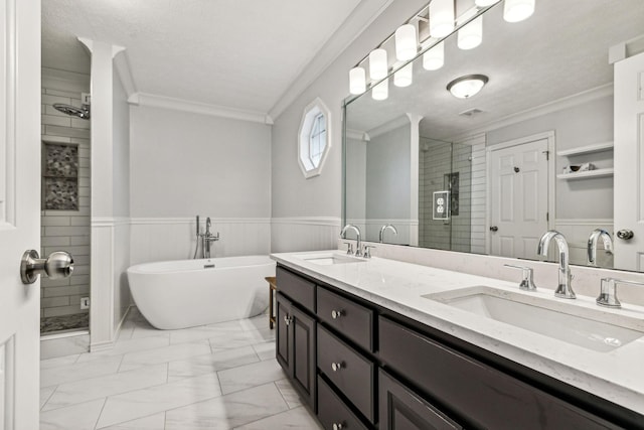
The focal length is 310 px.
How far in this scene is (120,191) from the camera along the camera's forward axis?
295 centimetres

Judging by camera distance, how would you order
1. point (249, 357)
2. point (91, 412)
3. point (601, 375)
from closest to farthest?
1. point (601, 375)
2. point (91, 412)
3. point (249, 357)

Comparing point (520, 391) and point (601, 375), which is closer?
point (601, 375)

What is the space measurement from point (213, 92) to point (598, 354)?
3.81 metres

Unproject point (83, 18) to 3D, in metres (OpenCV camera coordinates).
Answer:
(-1.75, -1.44, 2.24)

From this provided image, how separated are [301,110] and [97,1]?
1.84m

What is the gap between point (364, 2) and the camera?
205cm

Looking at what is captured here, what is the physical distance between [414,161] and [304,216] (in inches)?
64.0

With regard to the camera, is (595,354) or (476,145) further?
(476,145)

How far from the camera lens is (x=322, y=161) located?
279 cm

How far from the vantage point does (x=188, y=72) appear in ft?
9.93

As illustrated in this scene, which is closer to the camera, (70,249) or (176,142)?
(70,249)

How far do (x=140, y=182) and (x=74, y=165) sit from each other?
0.63m

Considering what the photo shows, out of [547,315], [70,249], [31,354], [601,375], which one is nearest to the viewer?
[601,375]

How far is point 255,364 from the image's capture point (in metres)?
2.22

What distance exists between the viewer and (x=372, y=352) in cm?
106

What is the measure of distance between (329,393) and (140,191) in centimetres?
330

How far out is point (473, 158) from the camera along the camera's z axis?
1382mm

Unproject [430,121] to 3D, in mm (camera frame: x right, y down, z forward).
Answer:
(598, -517, 1688)

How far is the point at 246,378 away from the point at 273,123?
327 cm

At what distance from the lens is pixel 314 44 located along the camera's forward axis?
2555mm

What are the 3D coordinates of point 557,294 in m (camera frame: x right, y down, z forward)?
(0.74, 0.25, 0.96)

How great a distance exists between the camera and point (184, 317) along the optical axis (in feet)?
9.55
